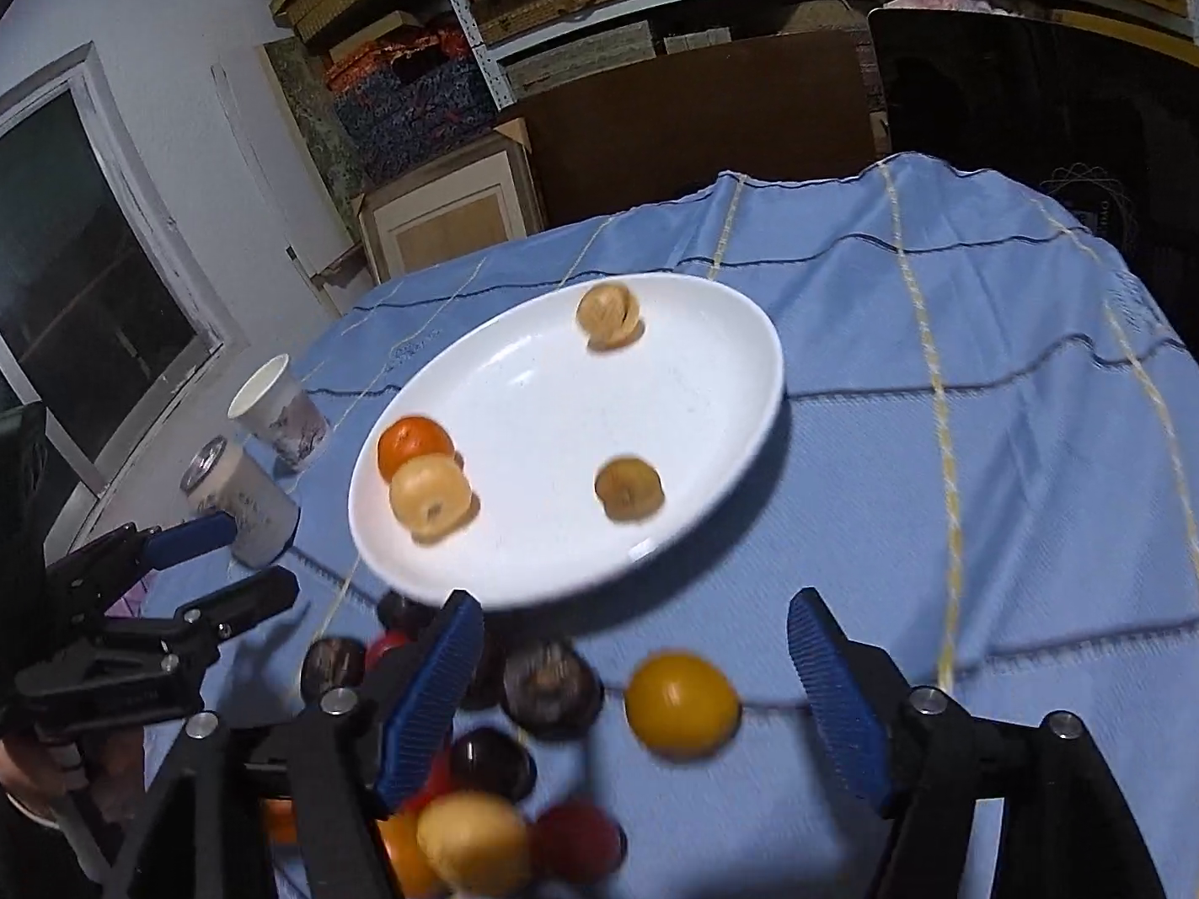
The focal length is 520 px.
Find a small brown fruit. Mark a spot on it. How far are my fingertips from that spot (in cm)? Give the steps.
Where the fingertips would meet: pixel (641, 606), depth ≈ 12.9 cm
Small brown fruit: pixel (626, 484), depth ≈ 22.1 cm
Forward = object depth − fingertip depth = 22.1 − 12.9 = 9.2 cm
Right of the fingertips ≈ -0.6 cm
Down from the fingertips ≈ -2.8 cm
Straight-line distance = √(forward² + right² + down²) = √(9.2² + (-0.6)² + (-2.8)²) = 9.6 cm
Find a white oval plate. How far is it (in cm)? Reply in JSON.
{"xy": [537, 411], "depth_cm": 31.9}
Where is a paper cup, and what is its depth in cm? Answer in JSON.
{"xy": [270, 404], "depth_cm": 33.7}
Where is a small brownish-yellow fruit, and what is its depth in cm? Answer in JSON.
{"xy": [472, 837], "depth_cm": 12.7}
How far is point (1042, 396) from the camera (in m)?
0.191
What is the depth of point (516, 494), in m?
0.273
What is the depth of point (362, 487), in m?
0.276
